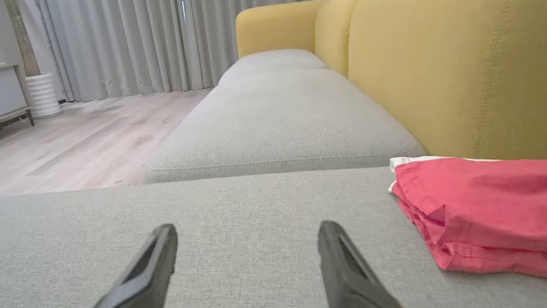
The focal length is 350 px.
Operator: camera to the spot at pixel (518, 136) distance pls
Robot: 0.58 meters
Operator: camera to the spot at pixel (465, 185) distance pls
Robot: 0.32 meters
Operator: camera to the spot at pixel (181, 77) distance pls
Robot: 3.79 meters
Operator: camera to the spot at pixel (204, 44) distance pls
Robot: 3.70 meters
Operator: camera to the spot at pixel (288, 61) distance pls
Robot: 1.96 meters
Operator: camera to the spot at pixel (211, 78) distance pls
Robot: 3.79 meters
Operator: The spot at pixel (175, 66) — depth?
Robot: 3.76 meters
